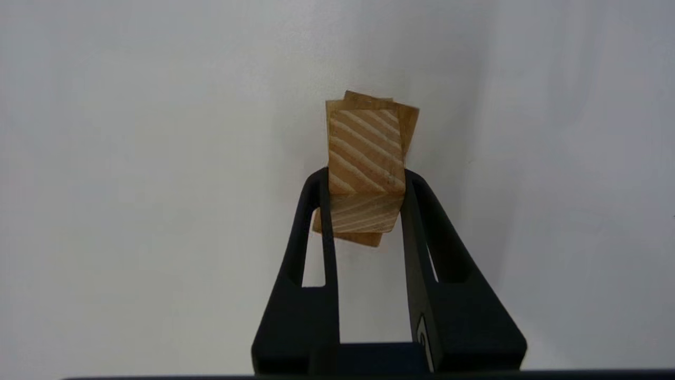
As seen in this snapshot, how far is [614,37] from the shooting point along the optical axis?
15.9 cm

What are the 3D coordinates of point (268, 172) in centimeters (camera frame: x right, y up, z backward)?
(-4.0, 1.2, -18.5)

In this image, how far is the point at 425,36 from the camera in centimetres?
16.3

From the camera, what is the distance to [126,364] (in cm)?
22.4

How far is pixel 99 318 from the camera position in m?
0.22

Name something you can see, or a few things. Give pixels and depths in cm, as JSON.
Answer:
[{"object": "triangular building blocks", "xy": [366, 153], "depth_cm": 11.9}]

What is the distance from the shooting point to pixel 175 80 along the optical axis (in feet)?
0.57

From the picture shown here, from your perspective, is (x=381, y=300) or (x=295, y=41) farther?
(x=381, y=300)

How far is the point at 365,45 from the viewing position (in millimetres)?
166

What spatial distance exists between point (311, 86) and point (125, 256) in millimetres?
150

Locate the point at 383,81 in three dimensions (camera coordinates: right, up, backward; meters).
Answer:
(0.020, 0.057, -0.169)

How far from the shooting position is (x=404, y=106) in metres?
0.17

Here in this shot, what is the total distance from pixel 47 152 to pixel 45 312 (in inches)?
4.18

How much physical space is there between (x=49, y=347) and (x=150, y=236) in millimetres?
114

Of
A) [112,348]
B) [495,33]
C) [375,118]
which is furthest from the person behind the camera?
[112,348]

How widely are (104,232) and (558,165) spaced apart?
0.843 feet

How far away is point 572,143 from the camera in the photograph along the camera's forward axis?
0.17 m

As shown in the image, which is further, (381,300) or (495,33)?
(381,300)
